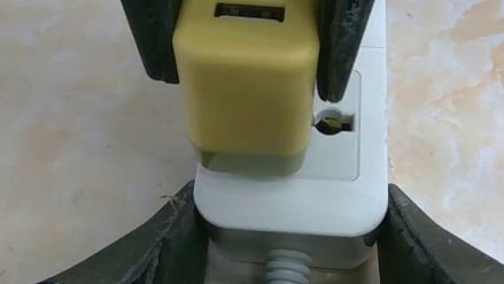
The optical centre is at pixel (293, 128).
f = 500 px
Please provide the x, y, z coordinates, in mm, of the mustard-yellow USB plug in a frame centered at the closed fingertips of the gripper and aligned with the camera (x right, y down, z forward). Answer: (-8, -35, -66)
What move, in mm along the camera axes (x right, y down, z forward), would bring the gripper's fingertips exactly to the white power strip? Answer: (5, 1, -31)
